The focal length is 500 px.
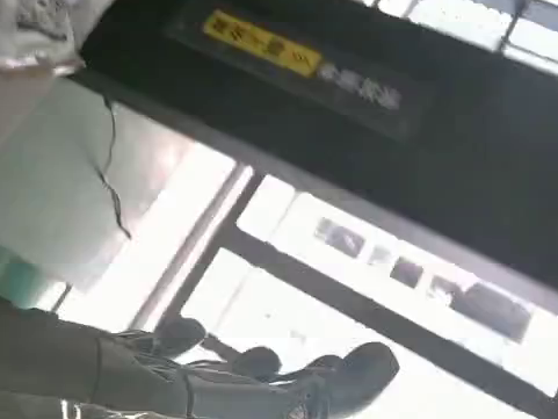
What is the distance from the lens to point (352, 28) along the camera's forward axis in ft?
1.201

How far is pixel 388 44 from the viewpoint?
14.07 inches

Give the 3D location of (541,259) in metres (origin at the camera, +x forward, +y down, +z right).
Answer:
(0.296, 0.029, 0.153)

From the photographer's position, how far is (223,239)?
303.2 centimetres

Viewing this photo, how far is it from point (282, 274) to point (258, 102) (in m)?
2.591

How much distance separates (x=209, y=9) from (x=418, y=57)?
6.24 inches

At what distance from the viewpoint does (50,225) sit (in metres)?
0.550

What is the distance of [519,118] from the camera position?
32.8 cm

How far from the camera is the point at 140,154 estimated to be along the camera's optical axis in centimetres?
65.7

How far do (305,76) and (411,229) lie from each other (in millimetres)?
129

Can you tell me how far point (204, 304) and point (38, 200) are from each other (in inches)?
97.55

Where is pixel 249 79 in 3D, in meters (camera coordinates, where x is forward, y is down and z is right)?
(0.359, -0.092, -0.021)

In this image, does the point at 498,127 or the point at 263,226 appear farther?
the point at 263,226

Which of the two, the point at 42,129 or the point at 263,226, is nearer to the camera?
the point at 42,129

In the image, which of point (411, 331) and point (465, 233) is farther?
point (411, 331)

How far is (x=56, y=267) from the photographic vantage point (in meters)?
0.606

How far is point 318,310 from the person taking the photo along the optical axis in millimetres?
2821
